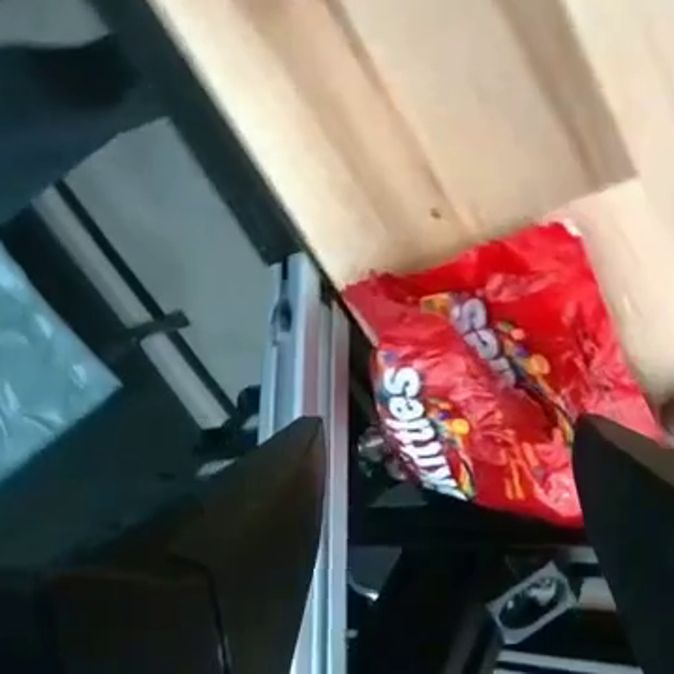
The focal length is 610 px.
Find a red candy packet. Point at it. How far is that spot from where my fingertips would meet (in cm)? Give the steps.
Where the fingertips would meet: pixel (459, 439), depth: about 10.9 cm
Red candy packet: pixel (498, 361), depth: about 16.0 cm
Forward = object depth - fingertip depth = 16.0 - 10.9 = 5.1 cm
Right of the fingertips: about 1.5 cm
Down from the fingertips: about -1.2 cm
Distance = sqrt(forward^2 + right^2 + down^2) = sqrt(5.1^2 + 1.5^2 + (-1.2)^2) = 5.4 cm
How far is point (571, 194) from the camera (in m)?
0.136
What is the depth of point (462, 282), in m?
0.158
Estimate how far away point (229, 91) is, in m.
0.163
